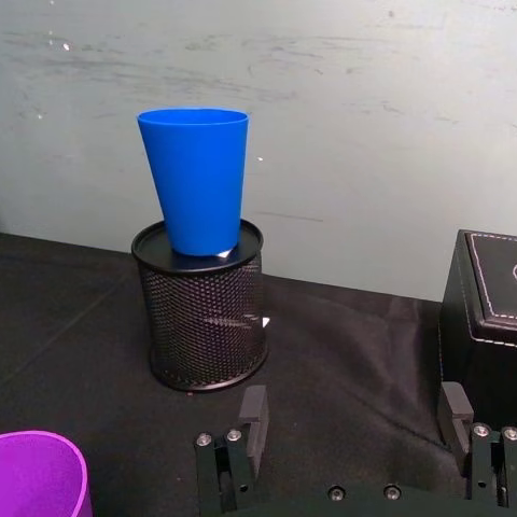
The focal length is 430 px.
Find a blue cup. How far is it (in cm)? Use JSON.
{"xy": [195, 145], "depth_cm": 22.5}
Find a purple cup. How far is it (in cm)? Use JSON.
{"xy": [32, 471], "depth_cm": 18.6}
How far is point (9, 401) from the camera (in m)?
0.275
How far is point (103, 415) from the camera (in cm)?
27.0
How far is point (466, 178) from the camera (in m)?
0.603
